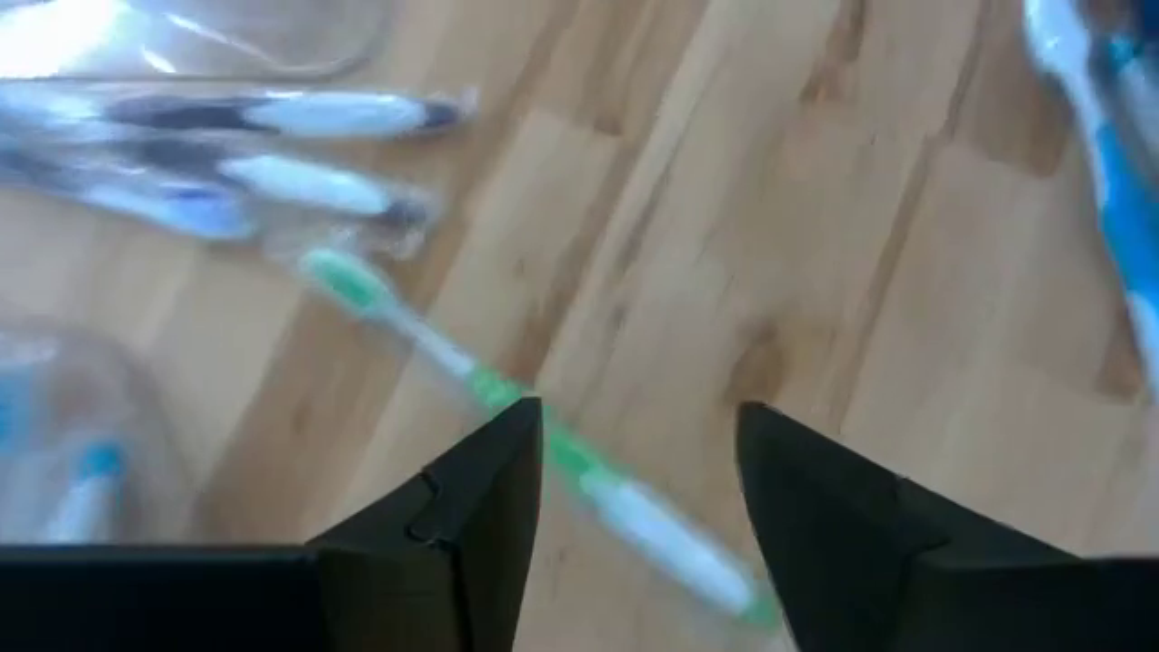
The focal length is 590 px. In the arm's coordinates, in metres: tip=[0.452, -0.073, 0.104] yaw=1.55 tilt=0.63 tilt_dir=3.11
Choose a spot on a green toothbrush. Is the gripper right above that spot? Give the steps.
Green toothbrush: pixel (638, 515)
Going straight down, the gripper lands at: (614, 461)
Gap right in the picture ≈ 0.007 m
Gap up in the picture ≈ -0.017 m
Picture right, in the arm's axes = (cos(yaw), sin(yaw)) = (cos(1.55), sin(1.55)) = (0.021, 1.000)
Picture up, in the arm's axes = (-sin(yaw), cos(yaw)) = (-1.000, 0.021)
Move = gap right × picture right + gap up × picture up = 0.007 × (0.021, 1.000) + (-0.017) × (-1.000, 0.021) = (0.017, 0.007) m
New position = tip + move = (0.452, -0.073) + (0.017, 0.007) = (0.469, -0.066) m
Length of the move = √(0.017² + 0.007²) = 0.018 m
Lined up (within 0.02 m)? 0.018 < 0.02, so yes
